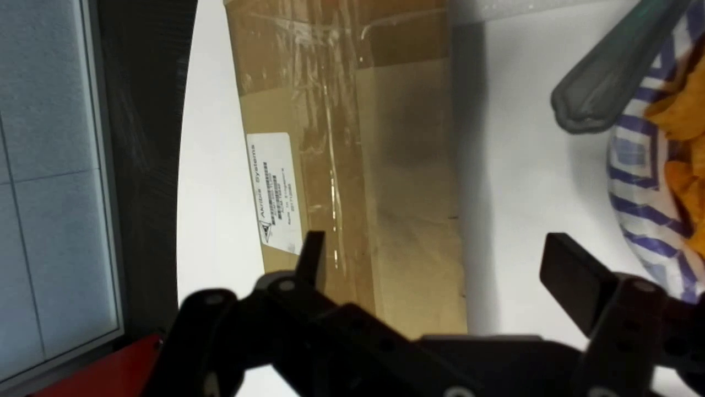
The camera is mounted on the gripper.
What's the length of the vector from the surface at (505, 121) to the surface at (98, 324)? Report lengths in feet.
about 9.6 ft
Please report the distance between the lens and the surface at (90, 371). Report lengths in feet.
about 7.3 ft
Of the surface at (505, 121) and the surface at (98, 324), which sits deeper in the scene?
the surface at (98, 324)
Depth estimate for the surface at (175, 143), please. Report lengths in feet.
about 5.9 ft
checking depth order, the surface at (64, 221) or the surface at (270, 258) nearer the camera?
the surface at (270, 258)
What is the depth value of the surface at (50, 126)? Report lengths in feet.
about 6.5 ft
Between the surface at (64, 221) and the surface at (175, 143), what's the distance? Report lengths in feet.
about 3.0 ft
What is the true 3D distance from the surface at (270, 258) to the surface at (50, 126)? Report lengths in feet.
about 7.4 ft
